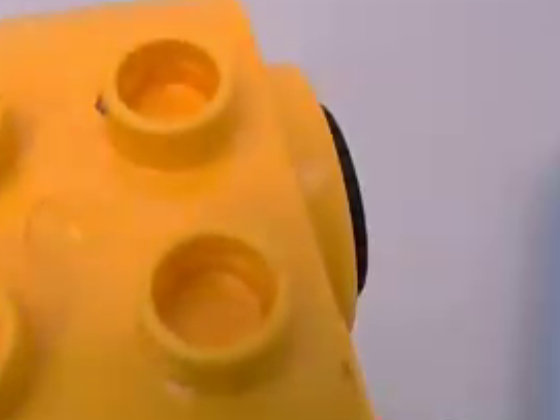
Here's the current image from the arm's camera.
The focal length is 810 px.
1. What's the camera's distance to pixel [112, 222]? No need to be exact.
7cm
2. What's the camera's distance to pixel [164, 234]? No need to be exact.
7cm
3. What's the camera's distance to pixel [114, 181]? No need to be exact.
7cm
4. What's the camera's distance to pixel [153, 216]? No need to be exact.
7cm
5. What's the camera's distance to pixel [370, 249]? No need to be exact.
29cm
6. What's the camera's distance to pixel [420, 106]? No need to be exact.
32cm
